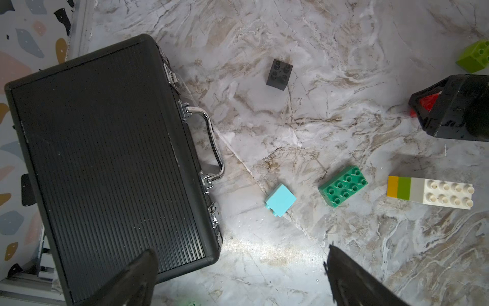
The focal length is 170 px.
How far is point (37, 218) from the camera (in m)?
0.276
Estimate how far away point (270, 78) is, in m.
0.271
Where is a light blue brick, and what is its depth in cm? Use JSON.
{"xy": [281, 199], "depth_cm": 26.7}
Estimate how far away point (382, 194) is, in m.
0.284
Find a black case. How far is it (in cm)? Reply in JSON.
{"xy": [99, 112], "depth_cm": 22.2}
